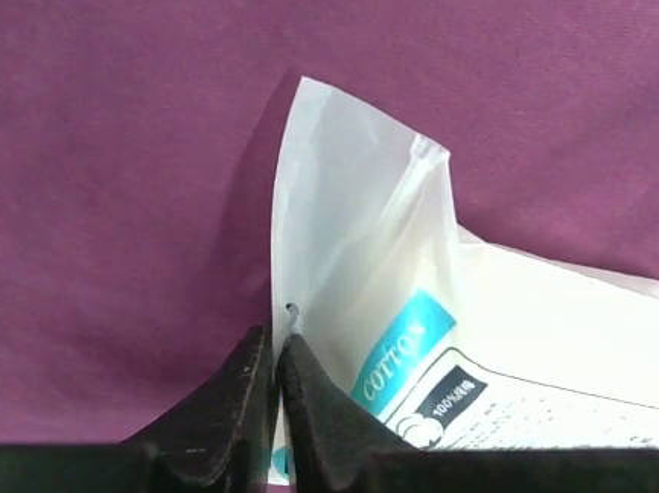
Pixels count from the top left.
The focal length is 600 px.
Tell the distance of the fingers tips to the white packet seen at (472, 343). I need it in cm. 4.7 centimetres
